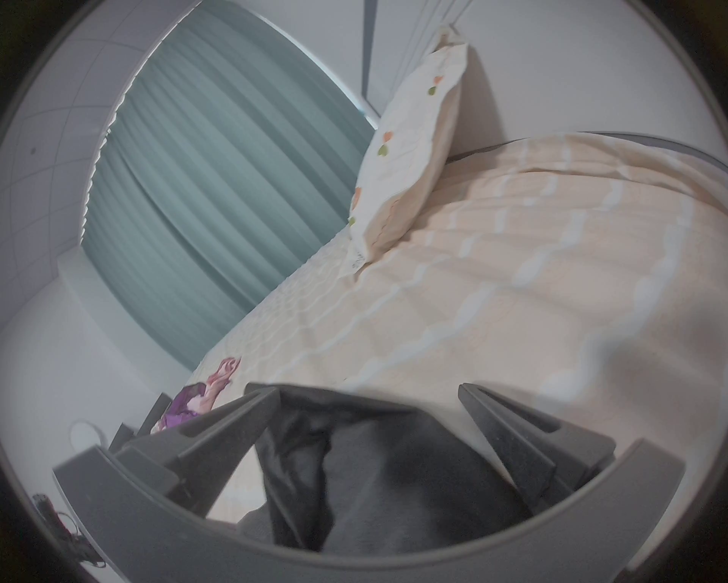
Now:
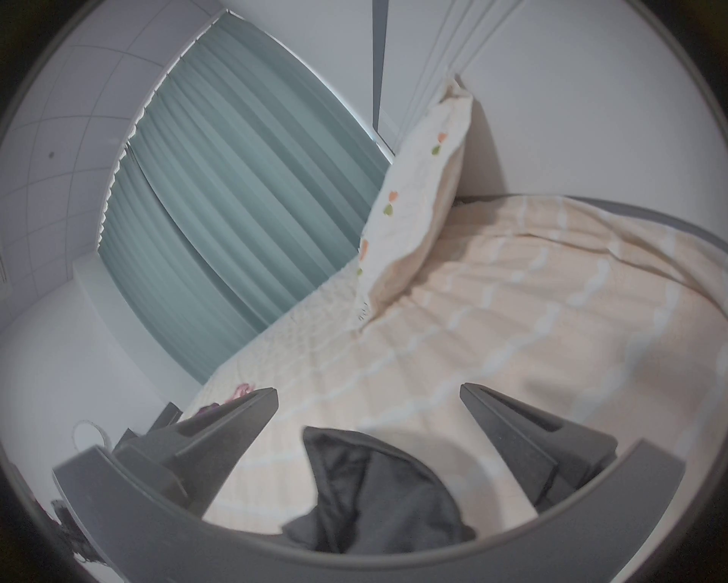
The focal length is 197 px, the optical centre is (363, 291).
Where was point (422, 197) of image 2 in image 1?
[420, 133]
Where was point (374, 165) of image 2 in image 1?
[362, 136]
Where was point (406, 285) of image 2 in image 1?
[404, 232]
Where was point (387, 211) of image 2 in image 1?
[381, 152]
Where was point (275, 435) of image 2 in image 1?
hidden
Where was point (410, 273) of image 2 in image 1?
[408, 217]
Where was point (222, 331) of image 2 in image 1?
[210, 316]
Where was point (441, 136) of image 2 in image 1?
[436, 79]
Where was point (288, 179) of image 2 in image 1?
[274, 152]
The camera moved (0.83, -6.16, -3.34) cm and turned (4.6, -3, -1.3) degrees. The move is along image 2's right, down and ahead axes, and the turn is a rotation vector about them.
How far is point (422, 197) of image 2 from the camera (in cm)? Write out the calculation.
Match in image 1: (420, 133)
Lens distortion: too large to triangulate
Estimated depth: about 27.1 cm
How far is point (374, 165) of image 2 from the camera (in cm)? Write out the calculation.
Match in image 1: (362, 136)
Lens distortion: too large to triangulate
Estimated depth: about 112.0 cm
